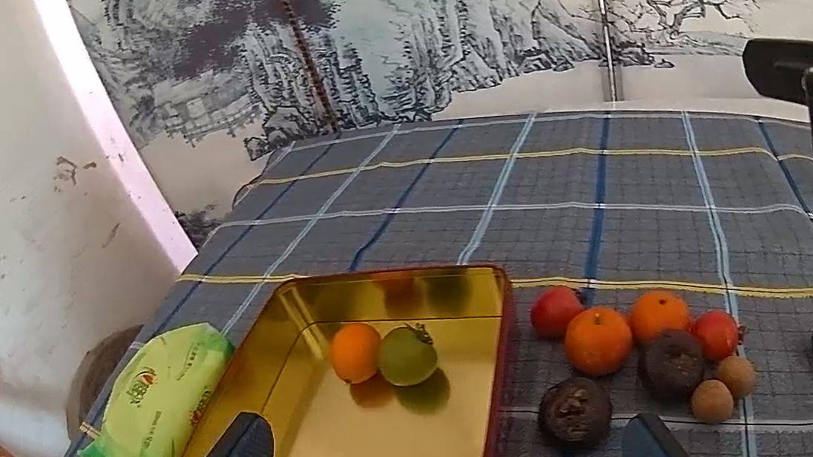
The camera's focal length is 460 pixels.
### Is the measured width of the green fruit located at x=407, y=357 below 2 inches? Reply YES or NO.
YES

### The green tissue pack is the target. Which way does the green fruit located at x=407, y=357 have to move in the image to reach it, right or left?
left

